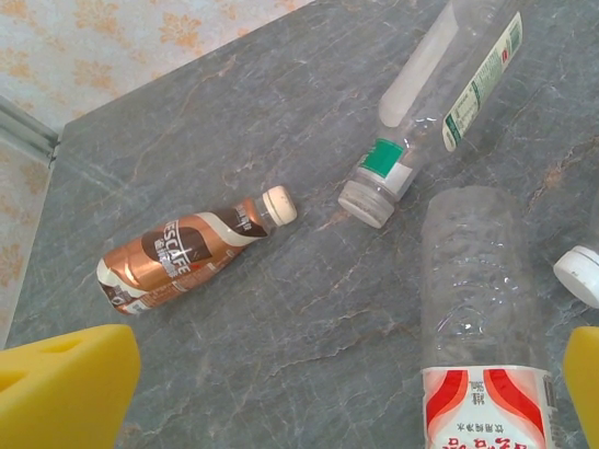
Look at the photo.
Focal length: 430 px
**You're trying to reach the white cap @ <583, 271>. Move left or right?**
right

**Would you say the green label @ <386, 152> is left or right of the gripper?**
right

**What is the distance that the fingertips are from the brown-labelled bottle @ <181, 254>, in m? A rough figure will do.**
0.28

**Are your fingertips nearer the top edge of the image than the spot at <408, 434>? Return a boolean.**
True

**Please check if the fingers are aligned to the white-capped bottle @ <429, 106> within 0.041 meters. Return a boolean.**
False

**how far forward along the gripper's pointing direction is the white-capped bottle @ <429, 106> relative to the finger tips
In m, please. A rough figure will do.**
0.23

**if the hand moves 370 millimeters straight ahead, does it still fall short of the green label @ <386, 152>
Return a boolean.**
False

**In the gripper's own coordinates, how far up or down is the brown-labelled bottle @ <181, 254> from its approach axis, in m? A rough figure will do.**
down by 0.12

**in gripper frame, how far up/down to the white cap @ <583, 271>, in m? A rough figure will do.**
down by 0.07

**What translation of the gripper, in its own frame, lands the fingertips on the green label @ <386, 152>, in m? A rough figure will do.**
right by 0.03, down by 0.04 and forward by 0.23

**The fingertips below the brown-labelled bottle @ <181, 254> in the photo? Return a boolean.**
True

